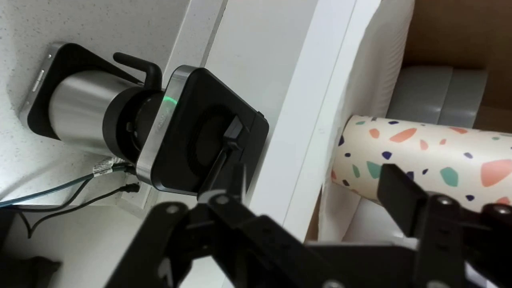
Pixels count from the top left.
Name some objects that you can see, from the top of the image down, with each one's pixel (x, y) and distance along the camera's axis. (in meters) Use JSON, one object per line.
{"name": "gray cylinder", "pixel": [78, 105], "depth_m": 0.486}
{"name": "terrazzo patterned cylinder", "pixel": [473, 167], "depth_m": 0.174}
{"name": "black cable", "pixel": [124, 167], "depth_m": 0.680}
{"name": "black cable", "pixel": [132, 187], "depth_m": 0.713}

